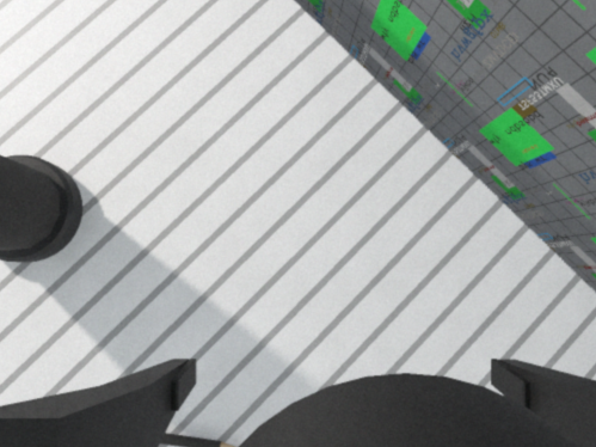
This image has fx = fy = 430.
[request] At what distance from the camera does the spot at pixel x=520, y=263 appear (centimetres)? Return JSON.
[reply] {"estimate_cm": 38.4}
[request] Could you work out the distance between the spot at pixel x=13, y=253 and the pencil at x=196, y=442 (centimetres)? Return JSON.
[reply] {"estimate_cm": 21.4}
[request] What distance separates the pencil at x=196, y=442 from the camera (centimetres)? Return JSON.
[reply] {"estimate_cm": 34.8}
[request] what is distance of the spot at pixel x=252, y=349 to the camera
(in centimetres) Return JSON.
[reply] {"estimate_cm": 36.7}
[request] The spot at pixel x=499, y=335 closer than 30 cm to the lens? Return JSON.
[reply] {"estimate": false}
[request] How far apart, point to point, are the spot at pixel x=417, y=340 and the spot at pixel x=520, y=263 (centimetres)? Return JSON.
[reply] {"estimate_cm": 11.7}
